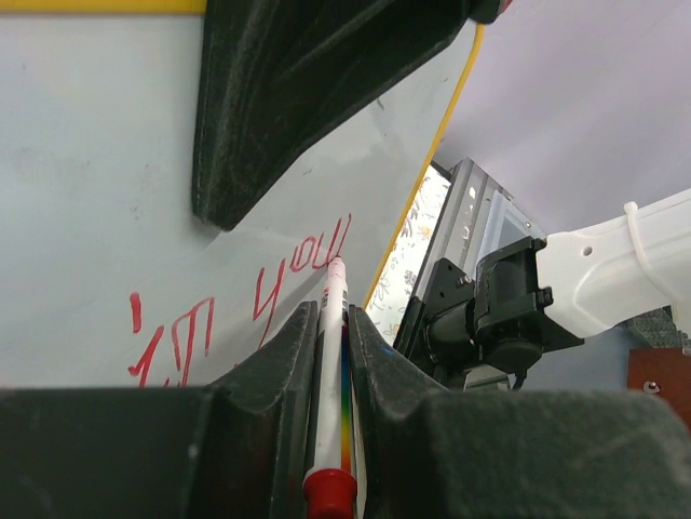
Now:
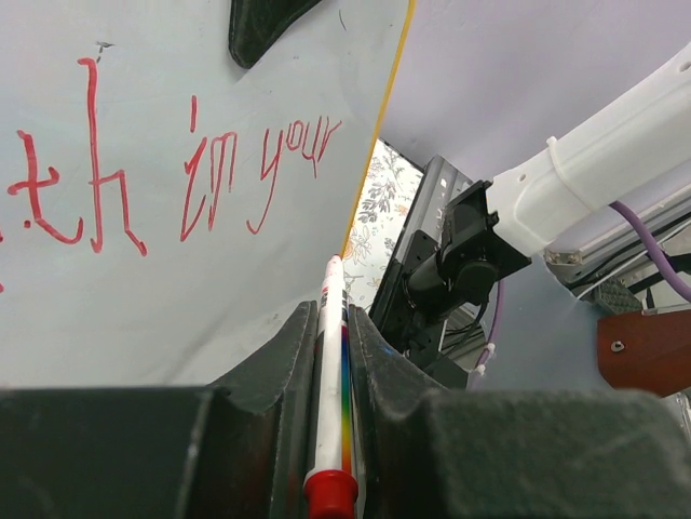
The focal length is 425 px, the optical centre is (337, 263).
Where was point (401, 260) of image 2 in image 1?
[421, 296]
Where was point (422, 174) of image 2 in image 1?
[449, 183]
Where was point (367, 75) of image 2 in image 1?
[407, 146]
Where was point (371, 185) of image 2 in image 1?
hidden
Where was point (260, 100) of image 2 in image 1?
[251, 243]
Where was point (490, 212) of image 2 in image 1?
[542, 286]
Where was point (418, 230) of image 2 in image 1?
[443, 258]
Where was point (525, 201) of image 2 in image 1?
[588, 284]
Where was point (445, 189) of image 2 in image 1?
[474, 201]
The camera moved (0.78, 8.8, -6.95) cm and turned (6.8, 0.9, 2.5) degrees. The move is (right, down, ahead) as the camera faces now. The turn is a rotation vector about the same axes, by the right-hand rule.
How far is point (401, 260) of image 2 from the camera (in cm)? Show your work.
Same point in image 1: (421, 296)
Lens distortion: small
With the camera's turn undone = (421, 296) rotated by (-6.8, -0.9, -2.5) degrees = (418, 344)
Disparity in y = 344 - 260 = 84 px
Pixels from centre = 344 - 263 = 81 px
Depth = (focal length · move down - pixels from centre · move ahead) / disparity = (425 · 8.8 - 81 · (-6.95)) / 84 = (3740 - (-562.95)) / 84 = 4302.95 / 84 = 51.2 cm
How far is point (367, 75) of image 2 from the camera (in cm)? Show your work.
Same point in image 1: (407, 146)
Lens distortion: small
With the camera's turn undone = (407, 146) rotated by (-6.8, -0.9, -2.5) degrees = (395, 196)
Disparity in y = 196 - 75 = 121 px
Pixels from centre = 196 - 263 = -67 px
Depth = (focal length · move down - pixels from centre · move ahead) / disparity = (425 · 8.8 - (-67) · (-6.95)) / 121 = (3740 - 465.65) / 121 = 3274.35 / 121 = 27.1 cm
